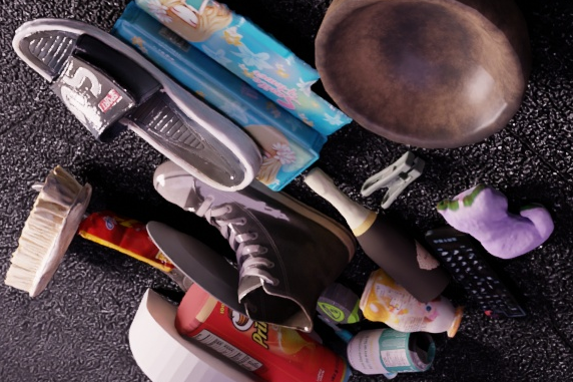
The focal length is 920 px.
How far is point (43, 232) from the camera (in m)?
1.135
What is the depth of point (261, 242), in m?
0.943
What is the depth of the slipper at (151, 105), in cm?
87.2
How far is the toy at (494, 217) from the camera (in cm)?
86.7
